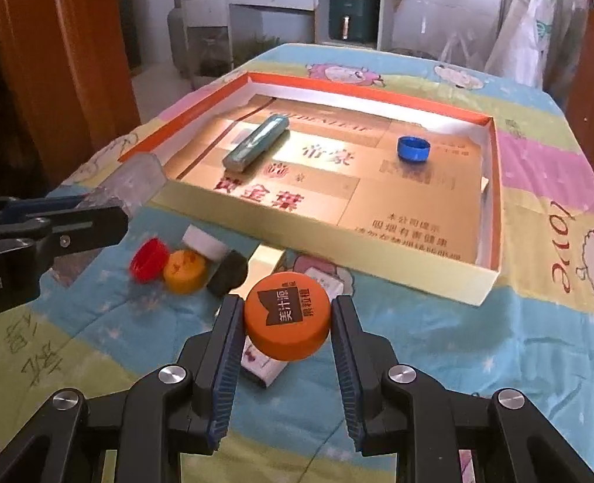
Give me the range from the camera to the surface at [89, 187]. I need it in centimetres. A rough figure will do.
30 cm
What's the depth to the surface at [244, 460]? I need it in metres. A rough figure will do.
0.15 m
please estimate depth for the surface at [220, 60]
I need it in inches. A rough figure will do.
77 in
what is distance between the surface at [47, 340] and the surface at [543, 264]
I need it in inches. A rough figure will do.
14 in
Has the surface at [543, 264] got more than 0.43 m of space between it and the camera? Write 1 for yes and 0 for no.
0
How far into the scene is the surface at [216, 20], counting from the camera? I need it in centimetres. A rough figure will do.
171 cm
